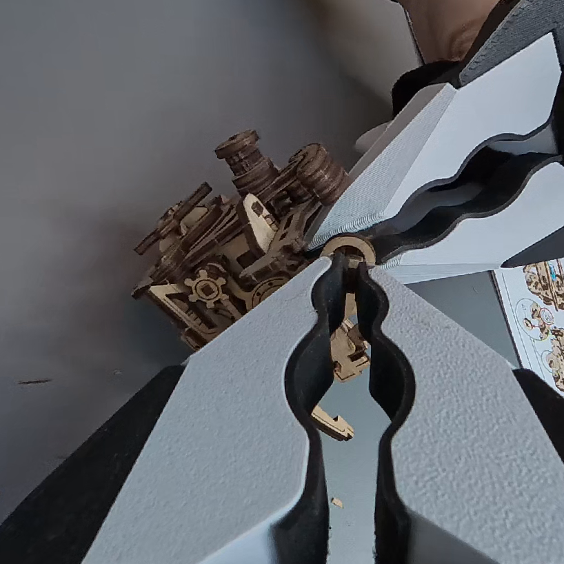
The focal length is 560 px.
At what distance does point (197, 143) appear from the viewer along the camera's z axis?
0.232 meters

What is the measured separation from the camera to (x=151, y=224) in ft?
0.673

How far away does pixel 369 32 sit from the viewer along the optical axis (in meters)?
0.326

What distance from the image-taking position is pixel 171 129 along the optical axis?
23.0cm

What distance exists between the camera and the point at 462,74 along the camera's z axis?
158 mm

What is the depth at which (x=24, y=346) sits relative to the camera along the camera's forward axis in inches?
6.65

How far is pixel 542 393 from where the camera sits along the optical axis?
0.085 metres

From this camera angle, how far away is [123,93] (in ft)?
0.750
